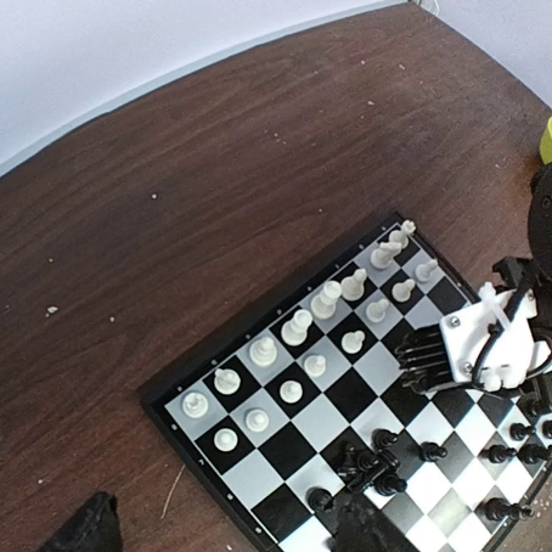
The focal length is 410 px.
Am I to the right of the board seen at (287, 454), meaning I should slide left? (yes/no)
No.
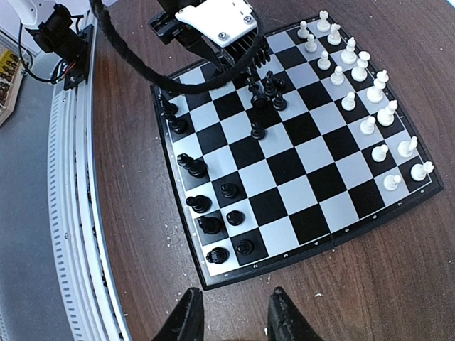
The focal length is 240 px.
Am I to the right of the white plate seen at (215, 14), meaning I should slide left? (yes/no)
Yes.
